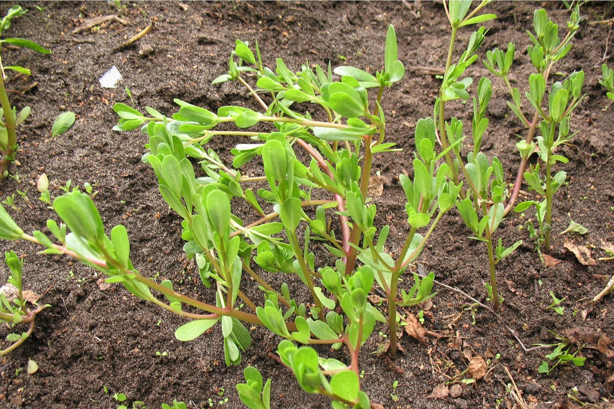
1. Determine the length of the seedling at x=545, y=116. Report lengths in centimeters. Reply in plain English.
My estimate is 13.6 centimetres.
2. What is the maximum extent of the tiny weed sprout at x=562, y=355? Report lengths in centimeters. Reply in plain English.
2.6 centimetres.
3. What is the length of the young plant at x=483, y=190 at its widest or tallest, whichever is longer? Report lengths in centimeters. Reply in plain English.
It comes to about 11.9 centimetres.
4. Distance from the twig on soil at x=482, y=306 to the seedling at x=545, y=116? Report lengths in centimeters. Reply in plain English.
Just about 11.0 centimetres.
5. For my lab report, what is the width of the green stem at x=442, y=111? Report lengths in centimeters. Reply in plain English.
Maybe 0.4 centimetres.
